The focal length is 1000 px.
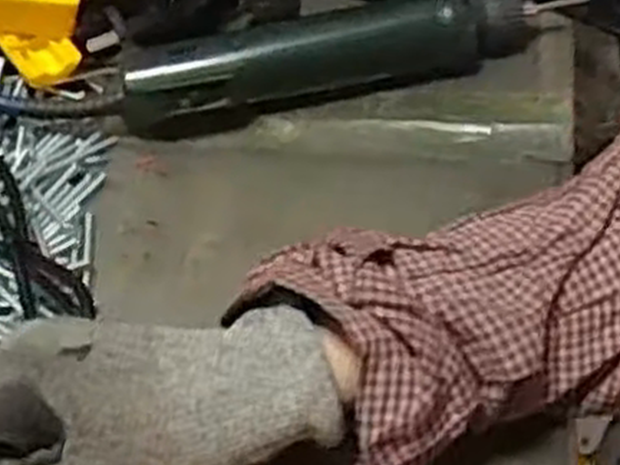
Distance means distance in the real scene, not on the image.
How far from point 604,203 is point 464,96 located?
0.149 meters

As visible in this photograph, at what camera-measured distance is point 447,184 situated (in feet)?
1.634

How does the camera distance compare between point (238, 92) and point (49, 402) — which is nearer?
point (49, 402)

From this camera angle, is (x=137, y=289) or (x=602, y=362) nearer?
(x=602, y=362)

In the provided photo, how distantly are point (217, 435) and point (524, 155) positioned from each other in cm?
23.4

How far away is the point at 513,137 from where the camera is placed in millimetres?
499

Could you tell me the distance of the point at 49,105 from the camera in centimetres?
50.1

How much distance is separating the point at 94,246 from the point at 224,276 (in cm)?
6.5

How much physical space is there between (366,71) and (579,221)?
0.176 meters

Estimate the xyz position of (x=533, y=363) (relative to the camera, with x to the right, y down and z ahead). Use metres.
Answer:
(0.077, 0.045, 0.352)

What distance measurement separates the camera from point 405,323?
340 millimetres

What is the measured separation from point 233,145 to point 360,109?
0.228 ft

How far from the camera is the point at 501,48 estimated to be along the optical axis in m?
0.533

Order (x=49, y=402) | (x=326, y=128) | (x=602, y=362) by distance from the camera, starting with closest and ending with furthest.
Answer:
1. (x=49, y=402)
2. (x=602, y=362)
3. (x=326, y=128)

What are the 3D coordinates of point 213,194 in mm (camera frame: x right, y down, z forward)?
(-49, -19, 500)

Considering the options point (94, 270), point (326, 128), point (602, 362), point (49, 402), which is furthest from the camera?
point (326, 128)

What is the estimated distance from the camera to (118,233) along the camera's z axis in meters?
0.484

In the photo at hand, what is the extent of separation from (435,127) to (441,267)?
0.481ft

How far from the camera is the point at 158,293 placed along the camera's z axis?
470 mm

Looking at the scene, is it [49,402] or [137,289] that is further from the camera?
[137,289]

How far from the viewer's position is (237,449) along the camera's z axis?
33.9 centimetres

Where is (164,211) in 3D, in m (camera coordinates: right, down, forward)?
(-0.072, -0.011, 0.493)

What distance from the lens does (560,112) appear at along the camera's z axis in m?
0.504
